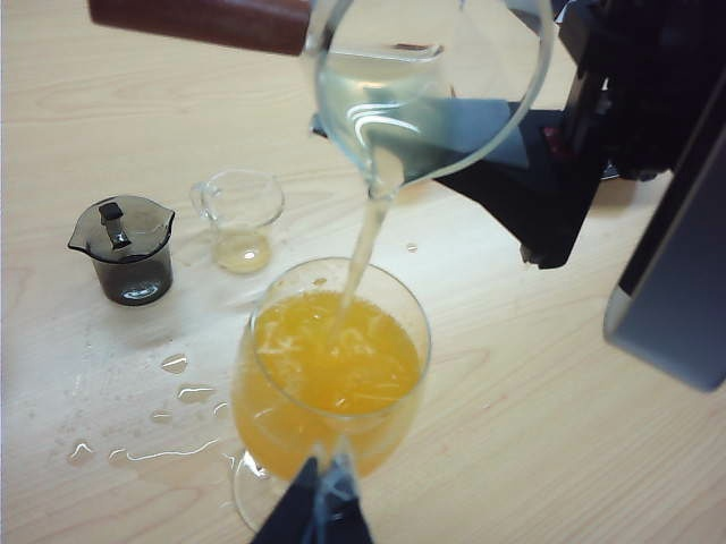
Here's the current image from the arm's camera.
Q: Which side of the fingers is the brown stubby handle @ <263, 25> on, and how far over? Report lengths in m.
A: left by 0.016 meters
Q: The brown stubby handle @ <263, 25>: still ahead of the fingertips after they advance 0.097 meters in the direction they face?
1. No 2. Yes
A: 1.
